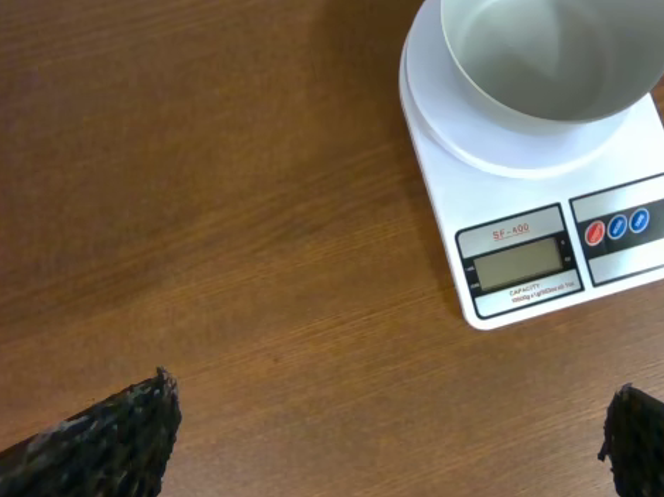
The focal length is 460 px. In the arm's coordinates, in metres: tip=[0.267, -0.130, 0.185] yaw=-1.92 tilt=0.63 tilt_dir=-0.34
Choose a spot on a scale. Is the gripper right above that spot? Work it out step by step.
Scale: pixel (558, 195)
Where the gripper would land: (400, 356)
Error right in the image ≈ 0.096 m
Error up in the image ≈ 0.098 m
Image right, in the arm's axes = (cos(yaw), sin(yaw)) = (cos(-1.92), sin(-1.92)) = (-0.342, -0.940)
Image up, in the arm's axes = (-sin(yaw), cos(yaw)) = (0.940, -0.342)
Move = error right · image right + error up · image up = 0.096 · (-0.342, -0.940) + 0.098 · (0.940, -0.342) = (0.059, -0.124) m
Goal = tip + move = (0.267, -0.130) + (0.059, -0.124) = (0.326, -0.254) m
Distance to move = √(0.059² + (-0.124)²) = 0.137 m
Lined up (within 0.02 m)? 0.137 ≥ 0.02, so no
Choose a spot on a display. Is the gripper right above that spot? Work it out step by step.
Display: pixel (527, 261)
Where the gripper would land: (400, 356)
Error right in the image ≈ 0.077 m
Error up in the image ≈ 0.058 m
Image right, in the arm's axes = (cos(yaw), sin(yaw)) = (cos(-1.92), sin(-1.92)) = (-0.342, -0.940)
Image up, in the arm's axes = (-sin(yaw), cos(yaw)) = (0.940, -0.342)
Move = error right · image right + error up · image up = 0.077 · (-0.342, -0.940) + 0.058 · (0.940, -0.342) = (0.028, -0.092) m
Goal = tip + move = (0.267, -0.130) + (0.028, -0.092) = (0.295, -0.222) m
Distance to move = √(0.028² + (-0.092)²) = 0.096 m
Lined up (within 0.02 m)? 0.096 ≥ 0.02, so no
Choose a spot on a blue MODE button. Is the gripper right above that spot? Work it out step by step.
Blue MODE button: pixel (640, 219)
Where the gripper would land: (400, 356)
Error right in the image ≈ 0.148 m
Error up in the image ≈ 0.085 m
Image right, in the arm's axes = (cos(yaw), sin(yaw)) = (cos(-1.92), sin(-1.92)) = (-0.342, -0.940)
Image up, in the arm's axes = (-sin(yaw), cos(yaw)) = (0.940, -0.342)
Move = error right · image right + error up · image up = 0.148 · (-0.342, -0.940) + 0.085 · (0.940, -0.342) = (0.029, -0.168) m
Goal = tip + move = (0.267, -0.130) + (0.029, -0.168) = (0.296, -0.298) m
Distance to move = √(0.029² + (-0.168)²) = 0.170 m
Lined up (within 0.02 m)? 0.170 ≥ 0.02, so no
